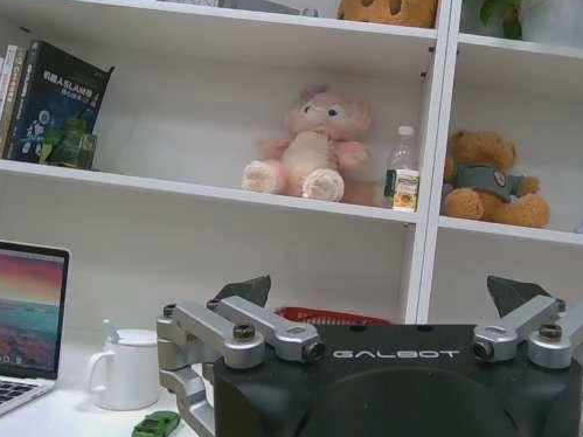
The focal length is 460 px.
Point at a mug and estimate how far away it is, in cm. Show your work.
Location: (129, 368)
Edges: (123, 328), (123, 410)
Span in the image = 410 − 328 = 82 px
Real span ≈ 11.6 cm
Distance from the camera = focal length × real span ÷ span in the image = 460 × 11.6 ÷ 82 = 65.1 cm
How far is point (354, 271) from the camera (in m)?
1.042
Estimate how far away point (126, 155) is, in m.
1.084
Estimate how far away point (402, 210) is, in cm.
85.1
